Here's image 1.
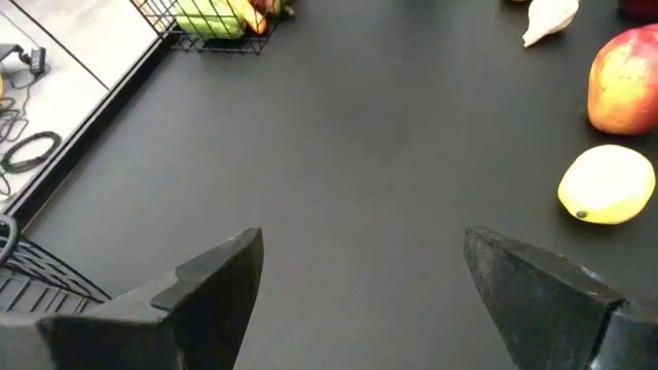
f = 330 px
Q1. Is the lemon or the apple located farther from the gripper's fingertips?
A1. the apple

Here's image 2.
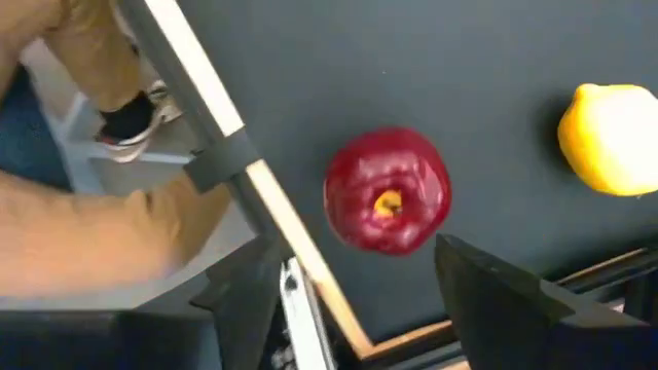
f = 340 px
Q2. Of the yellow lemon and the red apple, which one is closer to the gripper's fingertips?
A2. the red apple

